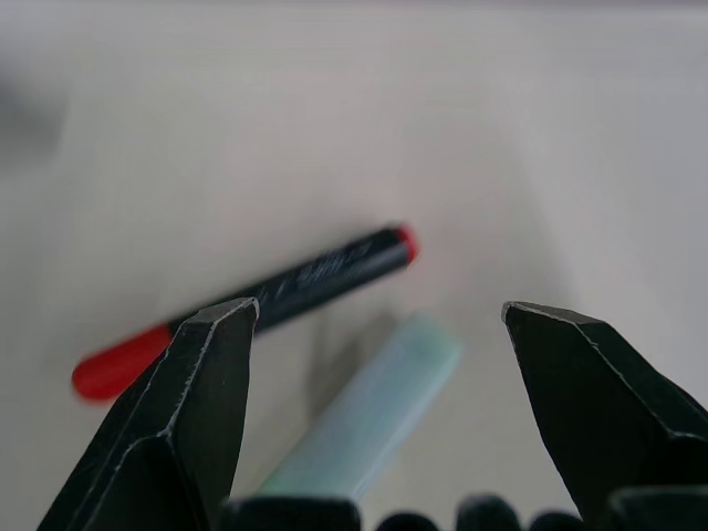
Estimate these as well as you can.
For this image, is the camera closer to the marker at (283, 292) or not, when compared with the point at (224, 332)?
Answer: nope
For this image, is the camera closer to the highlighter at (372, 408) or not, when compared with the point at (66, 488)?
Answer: nope
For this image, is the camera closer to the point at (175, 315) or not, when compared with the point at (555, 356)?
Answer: nope
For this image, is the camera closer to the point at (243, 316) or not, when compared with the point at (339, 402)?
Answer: yep
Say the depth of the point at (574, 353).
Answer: approx. 7 cm
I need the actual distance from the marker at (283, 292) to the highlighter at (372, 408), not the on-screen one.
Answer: approx. 5 cm
